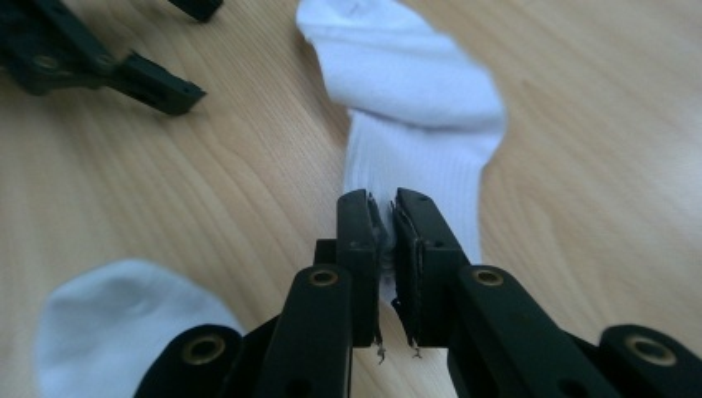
| point <580, 123> distance to camera | 0.200 meters |
| point <88, 216> depth (from camera) | 0.178 meters |
| point <560, 191> depth from viewpoint | 0.183 meters |
